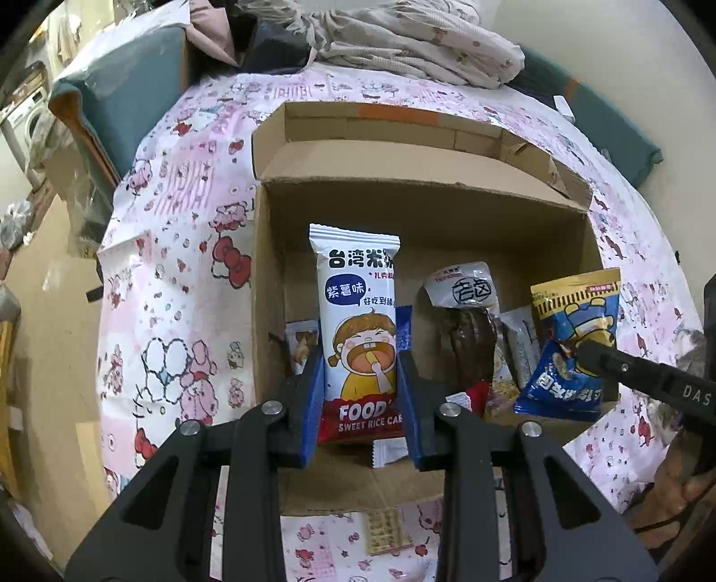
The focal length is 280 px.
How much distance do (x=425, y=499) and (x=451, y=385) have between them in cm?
11.5

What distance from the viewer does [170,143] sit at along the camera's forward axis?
12.99 inches

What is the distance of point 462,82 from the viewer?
683 millimetres

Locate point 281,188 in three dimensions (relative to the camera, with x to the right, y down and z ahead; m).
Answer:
(-0.045, -0.057, 0.148)

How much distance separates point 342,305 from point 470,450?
0.247 feet

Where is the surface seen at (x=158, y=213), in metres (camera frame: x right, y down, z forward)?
(-0.263, -0.096, 0.281)

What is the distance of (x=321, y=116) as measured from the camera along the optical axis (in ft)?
0.874

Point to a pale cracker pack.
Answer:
(385,528)

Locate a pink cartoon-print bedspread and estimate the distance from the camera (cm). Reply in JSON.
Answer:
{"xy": [179, 268], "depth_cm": 24.7}

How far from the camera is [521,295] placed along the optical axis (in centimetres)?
26.4

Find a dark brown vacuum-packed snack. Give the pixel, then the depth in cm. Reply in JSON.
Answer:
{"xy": [470, 330], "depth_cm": 22.4}

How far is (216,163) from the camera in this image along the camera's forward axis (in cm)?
32.8

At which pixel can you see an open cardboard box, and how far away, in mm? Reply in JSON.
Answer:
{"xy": [447, 214], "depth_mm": 194}

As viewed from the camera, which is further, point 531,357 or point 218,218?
point 218,218

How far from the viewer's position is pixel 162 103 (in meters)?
0.364

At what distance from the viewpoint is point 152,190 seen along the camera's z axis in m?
0.299

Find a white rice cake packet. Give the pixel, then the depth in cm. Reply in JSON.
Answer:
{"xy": [358, 330], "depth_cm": 11.3}

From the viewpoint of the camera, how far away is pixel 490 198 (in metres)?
0.173

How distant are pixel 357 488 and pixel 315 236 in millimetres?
141

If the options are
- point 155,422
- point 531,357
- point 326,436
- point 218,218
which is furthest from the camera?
point 218,218

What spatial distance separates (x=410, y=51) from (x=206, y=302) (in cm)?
87.4

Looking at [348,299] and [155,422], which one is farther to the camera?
[155,422]
